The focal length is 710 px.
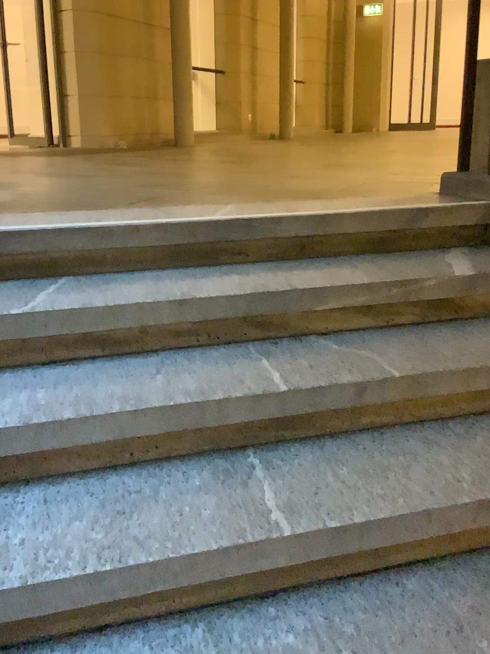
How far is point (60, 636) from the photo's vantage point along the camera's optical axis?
1314mm

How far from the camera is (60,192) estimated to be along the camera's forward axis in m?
2.75

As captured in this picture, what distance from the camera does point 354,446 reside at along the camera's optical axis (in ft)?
5.60

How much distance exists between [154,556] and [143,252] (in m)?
1.05

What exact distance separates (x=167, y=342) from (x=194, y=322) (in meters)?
0.09

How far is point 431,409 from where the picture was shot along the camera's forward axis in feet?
5.90

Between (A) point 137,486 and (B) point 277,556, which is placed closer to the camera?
(B) point 277,556

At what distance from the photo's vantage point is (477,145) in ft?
8.72

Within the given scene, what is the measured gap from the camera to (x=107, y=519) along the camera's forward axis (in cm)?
140

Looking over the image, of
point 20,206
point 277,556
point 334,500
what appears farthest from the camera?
point 20,206

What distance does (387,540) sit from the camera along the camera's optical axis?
1453mm

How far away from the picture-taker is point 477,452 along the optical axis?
65.8 inches

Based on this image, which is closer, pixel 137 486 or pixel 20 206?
pixel 137 486

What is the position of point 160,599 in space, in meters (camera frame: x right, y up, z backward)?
(-0.16, -0.52, -1.39)

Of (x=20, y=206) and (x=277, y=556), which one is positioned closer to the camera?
(x=277, y=556)

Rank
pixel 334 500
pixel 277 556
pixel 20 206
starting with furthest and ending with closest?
pixel 20 206
pixel 334 500
pixel 277 556

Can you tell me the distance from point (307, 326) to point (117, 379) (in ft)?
1.89

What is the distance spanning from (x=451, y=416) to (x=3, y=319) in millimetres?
1147

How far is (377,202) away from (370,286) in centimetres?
56

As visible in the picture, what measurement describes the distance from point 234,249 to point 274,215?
0.56 ft

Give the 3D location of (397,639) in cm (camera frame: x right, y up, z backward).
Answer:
(27, -56, -131)

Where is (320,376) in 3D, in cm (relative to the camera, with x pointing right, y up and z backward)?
(18, -12, -171)

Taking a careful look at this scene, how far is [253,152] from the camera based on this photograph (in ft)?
15.9
